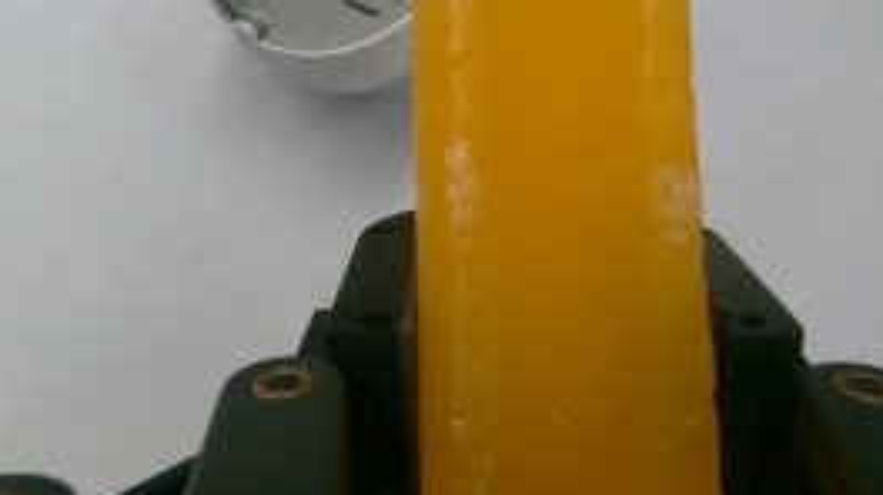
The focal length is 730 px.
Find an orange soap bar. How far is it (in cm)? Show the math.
Pixel: (556, 306)
Endpoints: (419, 319), (706, 313)
Size in the image = sqrt((706 - 419)^2 + (319 - 313)^2) = 287 px
Physical size ≈ 3.2 cm
Distance = focal length * physical size / size in the image = 730 * 3.2 / 287 = 8.1 cm
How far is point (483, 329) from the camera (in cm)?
7.9
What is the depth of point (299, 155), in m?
0.26
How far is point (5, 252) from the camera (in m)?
0.25
